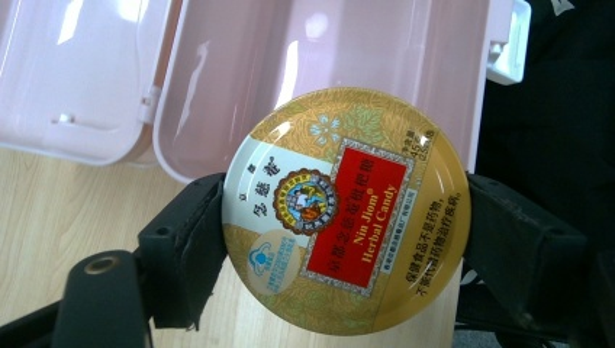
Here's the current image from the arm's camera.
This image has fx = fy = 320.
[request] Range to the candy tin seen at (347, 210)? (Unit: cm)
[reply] Looks like 8.4 centimeters.
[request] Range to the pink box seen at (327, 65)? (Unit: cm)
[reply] Looks like 29.3 centimeters.
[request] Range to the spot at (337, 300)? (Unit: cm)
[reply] Looks like 8.6 centimeters.
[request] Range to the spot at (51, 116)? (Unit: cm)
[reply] Looks like 20.6 centimeters.
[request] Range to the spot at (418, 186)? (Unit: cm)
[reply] Looks like 8.3 centimeters.
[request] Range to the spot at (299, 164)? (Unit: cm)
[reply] Looks like 8.3 centimeters.
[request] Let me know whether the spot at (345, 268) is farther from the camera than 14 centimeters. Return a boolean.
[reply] false
